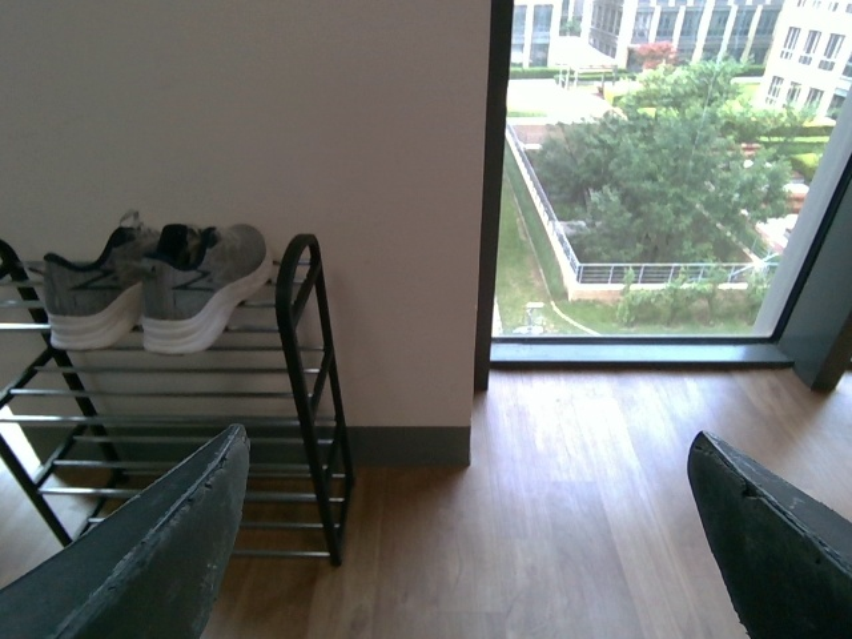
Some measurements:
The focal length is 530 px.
**Question:** the sneaker at column 203, row 272, width
**Answer:** 5.0 inches

**Question:** Give me the direct distance from the sneaker at column 203, row 272 to the rack at column 108, row 418.
**Answer:** 17.1 inches

**Question:** Which is further into the scene, the rack at column 108, row 418 or the sneaker at column 203, row 272?
**Answer:** the rack

